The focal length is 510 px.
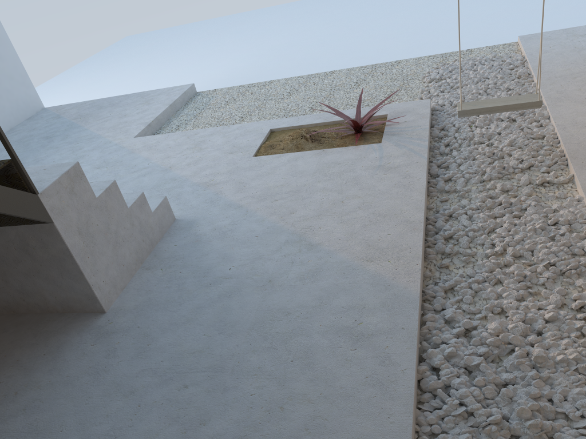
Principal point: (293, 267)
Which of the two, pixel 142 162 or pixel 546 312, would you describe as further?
pixel 142 162

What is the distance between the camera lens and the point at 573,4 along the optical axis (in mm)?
8064

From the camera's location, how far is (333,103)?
16.1ft

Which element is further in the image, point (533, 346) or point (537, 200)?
point (537, 200)

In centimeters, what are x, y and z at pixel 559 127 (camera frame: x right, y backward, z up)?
(180, -341, 95)

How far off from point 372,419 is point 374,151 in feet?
7.42

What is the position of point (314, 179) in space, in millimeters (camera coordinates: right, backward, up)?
(147, -3457, 603)

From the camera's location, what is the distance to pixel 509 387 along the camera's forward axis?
6.22 ft

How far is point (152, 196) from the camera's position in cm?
382

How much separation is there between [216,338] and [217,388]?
1.01 ft

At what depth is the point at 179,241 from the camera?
3172 millimetres

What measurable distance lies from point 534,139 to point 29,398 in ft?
11.2

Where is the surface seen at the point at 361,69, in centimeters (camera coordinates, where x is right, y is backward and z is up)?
(76, -561, 220)

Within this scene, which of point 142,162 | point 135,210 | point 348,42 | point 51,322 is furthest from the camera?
point 348,42

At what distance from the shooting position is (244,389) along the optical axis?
207 centimetres

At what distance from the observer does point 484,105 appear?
3.01 metres

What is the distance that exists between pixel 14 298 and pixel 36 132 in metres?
3.95

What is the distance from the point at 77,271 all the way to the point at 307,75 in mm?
4190

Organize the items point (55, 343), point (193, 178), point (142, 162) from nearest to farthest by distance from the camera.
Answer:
point (55, 343) → point (193, 178) → point (142, 162)

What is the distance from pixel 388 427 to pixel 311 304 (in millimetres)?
779

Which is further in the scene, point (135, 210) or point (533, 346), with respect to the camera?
point (135, 210)

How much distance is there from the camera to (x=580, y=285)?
2.26 m

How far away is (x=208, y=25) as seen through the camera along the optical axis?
14239 mm
